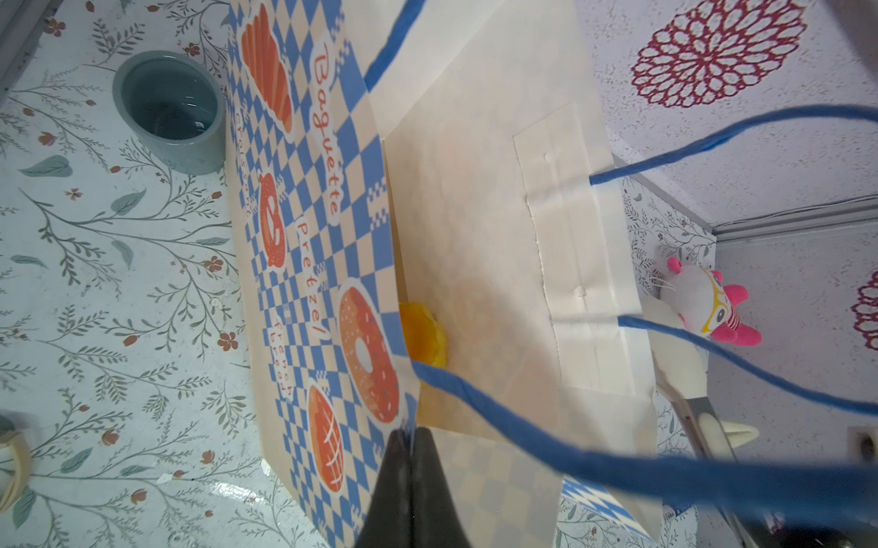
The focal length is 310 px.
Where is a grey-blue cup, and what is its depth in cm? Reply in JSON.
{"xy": [166, 92], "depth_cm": 28.6}
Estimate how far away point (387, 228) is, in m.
0.082
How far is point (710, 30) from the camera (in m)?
0.395
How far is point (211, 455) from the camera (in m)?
0.307
